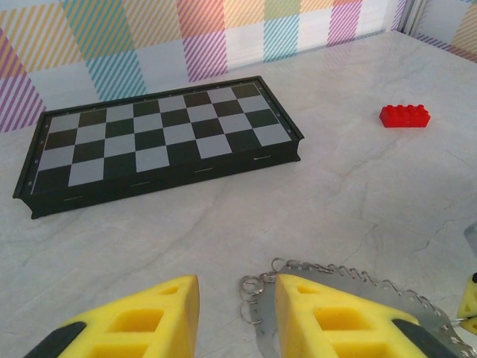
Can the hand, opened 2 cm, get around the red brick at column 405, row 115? Nope
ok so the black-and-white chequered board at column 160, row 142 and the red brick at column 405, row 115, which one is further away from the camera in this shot The red brick
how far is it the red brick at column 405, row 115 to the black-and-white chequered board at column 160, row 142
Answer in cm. 37.1 cm
